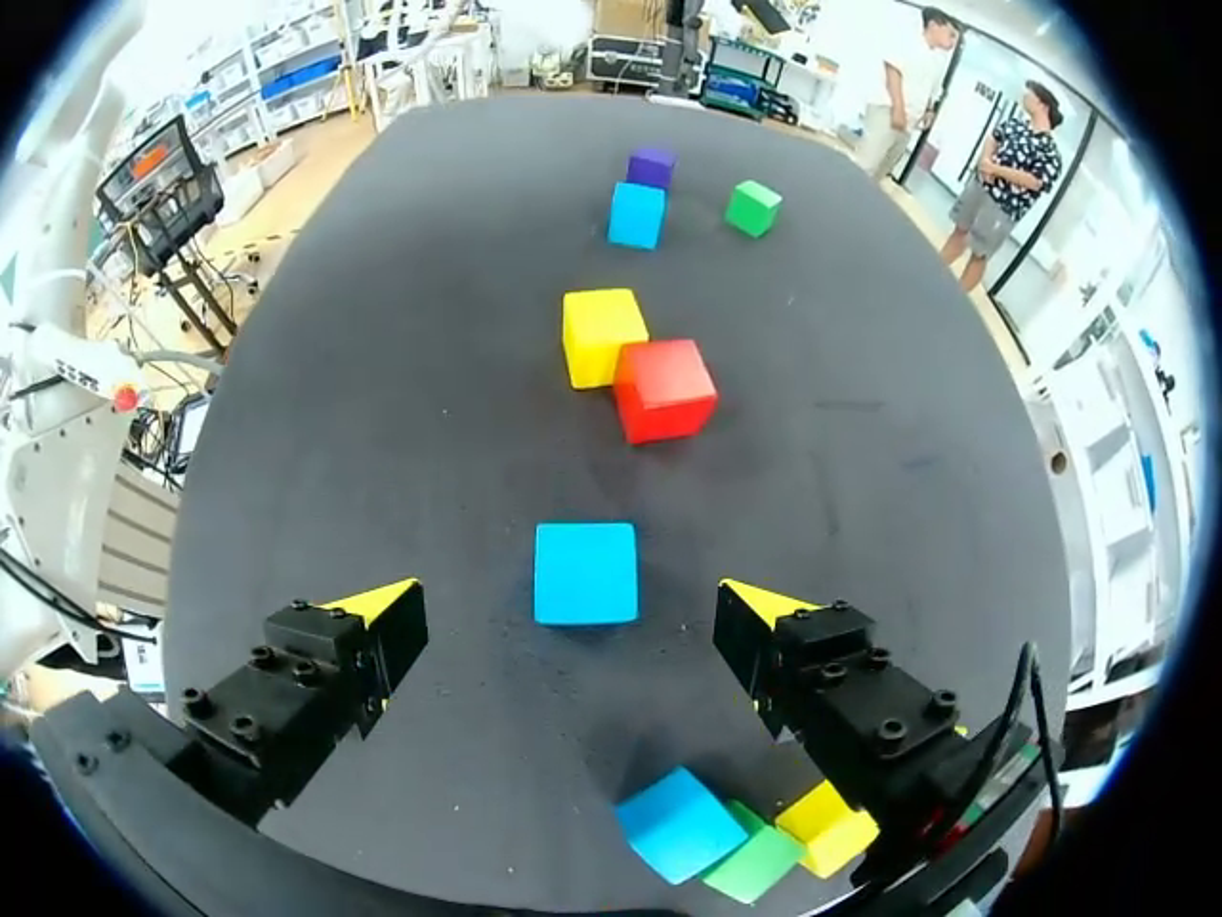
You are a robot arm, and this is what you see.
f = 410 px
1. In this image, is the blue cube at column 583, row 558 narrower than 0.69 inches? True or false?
false
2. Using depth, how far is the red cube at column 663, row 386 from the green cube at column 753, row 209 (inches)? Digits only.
7.6
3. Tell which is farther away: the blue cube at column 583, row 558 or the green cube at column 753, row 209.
green cube
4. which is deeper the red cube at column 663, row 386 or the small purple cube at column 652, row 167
small purple cube
